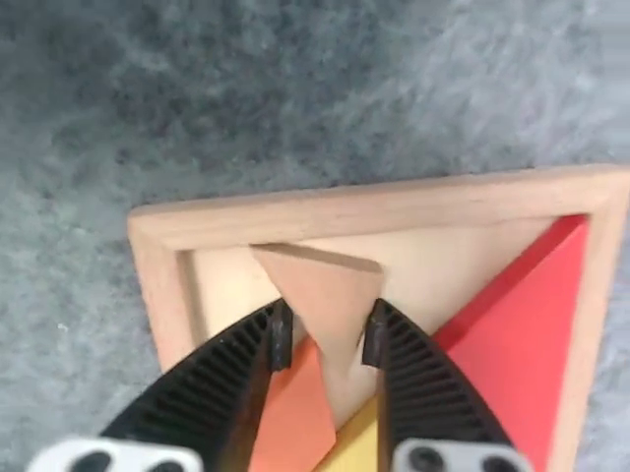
### What's the depth of the tray seen at x=363, y=207 in this frame, in inches? Answer in a sentence.
The distance from the camera to the tray seen at x=363, y=207 is 4.1 inches.

### How far does the point at x=30, y=103 lie from the point of view of this shot, in inches? Answer in a sentence.
Relative to the camera, the point at x=30, y=103 sits at a depth of 3.6 inches.

### Is the point at x=221, y=152 more than 2 inches from where the picture was taken?
yep

### How far would I have to move to get from the tray seen at x=363, y=207 to the point at x=495, y=353 in a straight line, in inches? Answer in a sentence.
In the real scene, the tray seen at x=363, y=207 and the point at x=495, y=353 are separated by 2.2 inches, point to point.

### Tell me how far into the scene the point at x=400, y=37 sits, measured from the camera. Report lengths in inches. Answer in a sentence.
Relative to the camera, the point at x=400, y=37 sits at a depth of 3.7 inches.

### What's the distance to the point at x=495, y=353 from the camera position, in inches? Answer in a sentence.
In camera coordinates, the point at x=495, y=353 has a depth of 4.8 inches.

